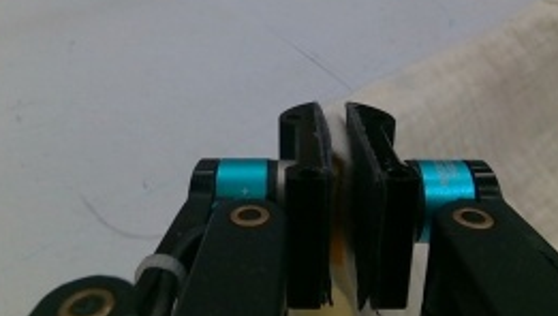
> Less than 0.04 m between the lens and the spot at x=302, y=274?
No
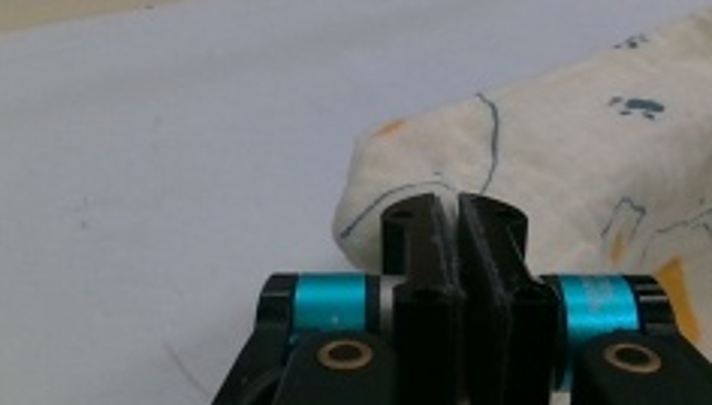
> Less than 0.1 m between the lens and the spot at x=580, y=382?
Yes
